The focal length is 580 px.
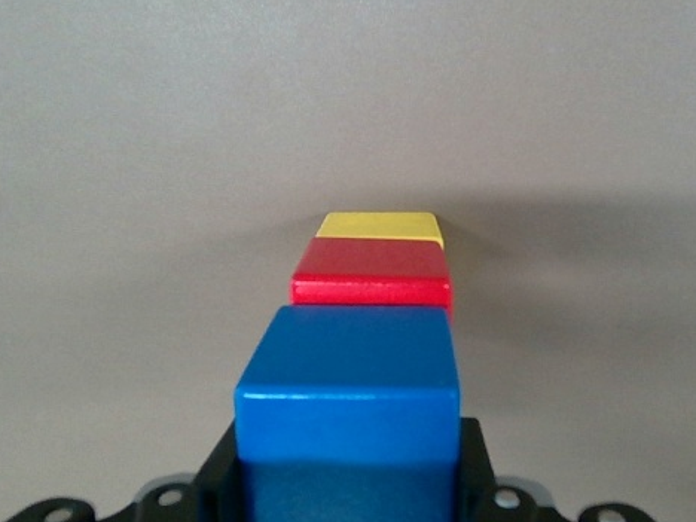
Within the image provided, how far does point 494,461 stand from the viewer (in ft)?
0.977

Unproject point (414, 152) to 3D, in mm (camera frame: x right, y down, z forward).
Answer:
(30, -49, 256)

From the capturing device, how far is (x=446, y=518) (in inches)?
5.07

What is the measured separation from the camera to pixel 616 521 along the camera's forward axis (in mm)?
102

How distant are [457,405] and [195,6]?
205mm

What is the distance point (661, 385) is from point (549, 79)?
0.535ft

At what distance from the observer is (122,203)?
0.897 ft

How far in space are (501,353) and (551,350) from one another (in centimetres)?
2.4

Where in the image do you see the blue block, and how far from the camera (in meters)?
(345, 435), 0.126 meters

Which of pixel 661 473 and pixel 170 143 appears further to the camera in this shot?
pixel 661 473

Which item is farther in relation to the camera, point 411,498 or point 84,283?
point 84,283

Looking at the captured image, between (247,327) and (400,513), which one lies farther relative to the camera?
(247,327)

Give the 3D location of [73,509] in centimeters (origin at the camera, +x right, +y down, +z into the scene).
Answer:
(-5.2, 4.7, 11.6)

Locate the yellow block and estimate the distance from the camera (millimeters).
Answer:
[381,226], 235 millimeters

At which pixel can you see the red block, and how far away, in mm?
(372,274), 175 mm

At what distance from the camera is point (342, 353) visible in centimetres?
13.9

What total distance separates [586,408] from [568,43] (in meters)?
0.178

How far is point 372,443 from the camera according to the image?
4.96 inches

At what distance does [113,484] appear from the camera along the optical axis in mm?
318

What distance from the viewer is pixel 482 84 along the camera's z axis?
245 mm
